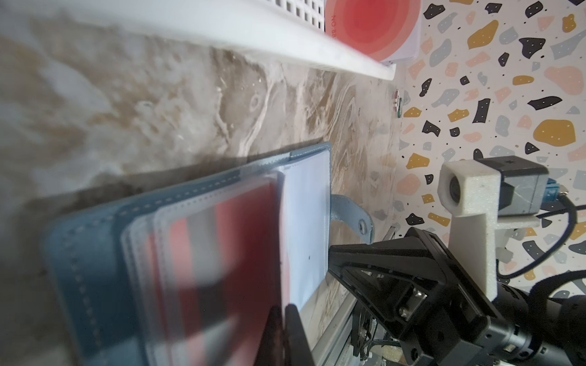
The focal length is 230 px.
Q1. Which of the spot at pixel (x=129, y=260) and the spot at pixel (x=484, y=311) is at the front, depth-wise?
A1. the spot at pixel (x=129, y=260)

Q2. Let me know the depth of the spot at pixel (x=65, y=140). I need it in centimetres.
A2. 5.0 centimeters

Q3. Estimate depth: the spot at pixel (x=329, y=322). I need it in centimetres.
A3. 22.7 centimeters

